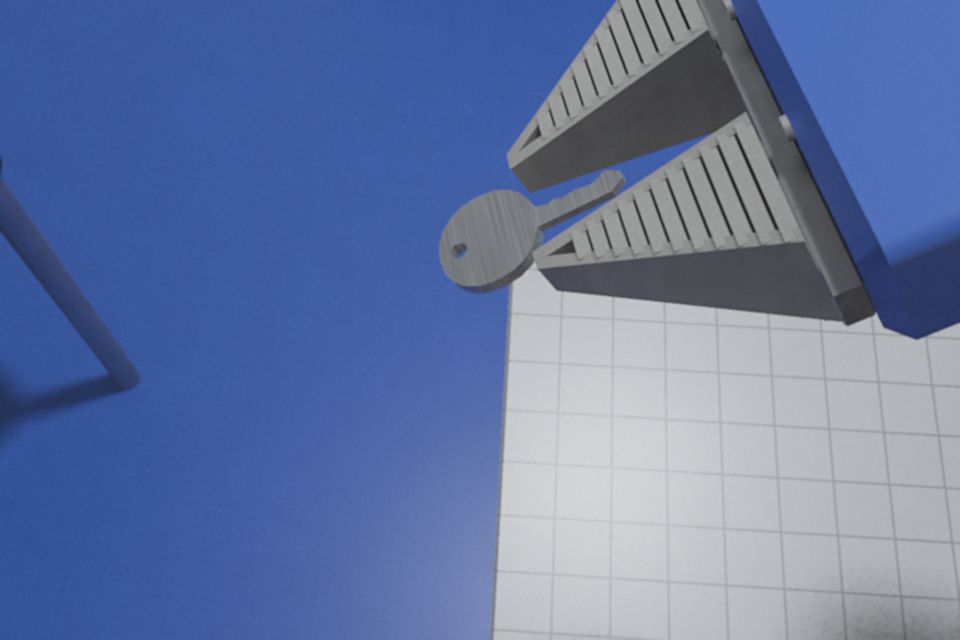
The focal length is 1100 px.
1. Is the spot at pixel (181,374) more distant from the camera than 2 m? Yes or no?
No
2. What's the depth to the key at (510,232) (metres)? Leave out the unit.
0.233
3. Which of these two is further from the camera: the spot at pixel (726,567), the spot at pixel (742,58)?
spot at pixel (726,567)
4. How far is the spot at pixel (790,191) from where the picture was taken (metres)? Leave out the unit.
0.200
